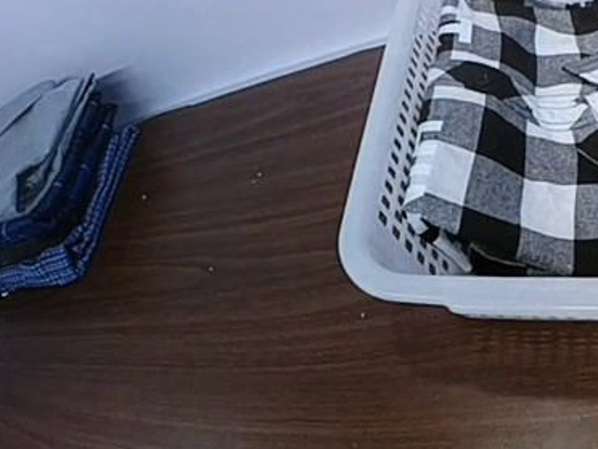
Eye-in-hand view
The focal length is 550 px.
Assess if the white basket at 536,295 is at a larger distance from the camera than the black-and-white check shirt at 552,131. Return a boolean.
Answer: False
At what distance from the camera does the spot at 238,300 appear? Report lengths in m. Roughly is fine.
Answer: 0.42 m.
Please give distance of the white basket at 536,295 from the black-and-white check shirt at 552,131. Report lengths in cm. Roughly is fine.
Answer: 17 cm.
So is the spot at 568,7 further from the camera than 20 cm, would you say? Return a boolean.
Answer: True
